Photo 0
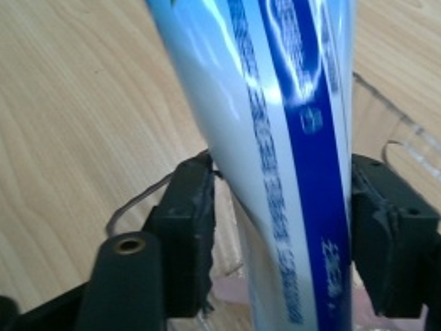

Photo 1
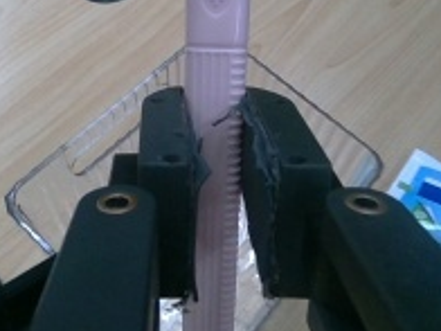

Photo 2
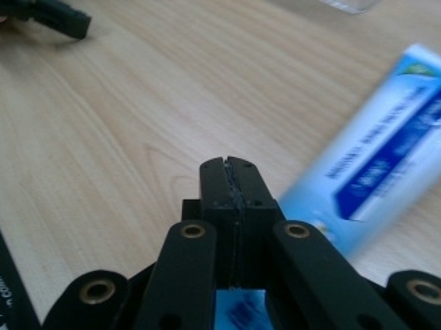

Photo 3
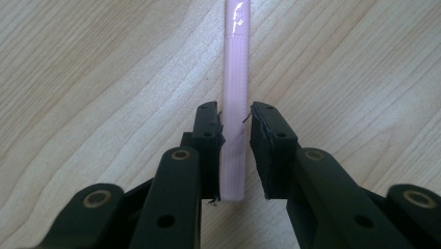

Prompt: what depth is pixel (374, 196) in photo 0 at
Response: 8 cm.

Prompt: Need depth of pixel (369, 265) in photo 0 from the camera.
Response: 8 cm.

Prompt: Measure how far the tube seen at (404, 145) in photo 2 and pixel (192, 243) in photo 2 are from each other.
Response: 11 cm.

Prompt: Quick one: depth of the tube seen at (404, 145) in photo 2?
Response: 14 cm.

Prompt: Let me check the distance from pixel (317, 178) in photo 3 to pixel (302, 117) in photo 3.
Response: 7 cm.

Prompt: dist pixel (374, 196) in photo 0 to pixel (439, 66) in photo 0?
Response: 24 cm.

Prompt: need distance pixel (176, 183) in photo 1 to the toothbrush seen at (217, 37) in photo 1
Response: 3 cm.

